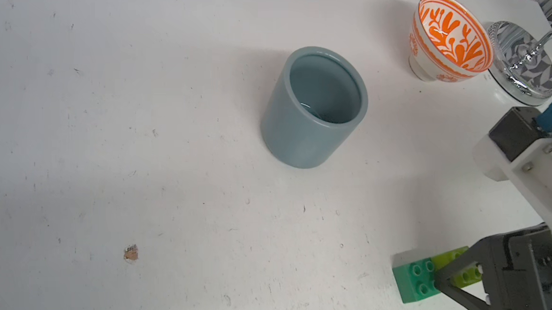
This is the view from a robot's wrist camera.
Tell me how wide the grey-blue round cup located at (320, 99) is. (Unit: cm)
7.1 cm or so.

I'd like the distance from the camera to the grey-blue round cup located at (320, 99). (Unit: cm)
That's 30.9 cm.

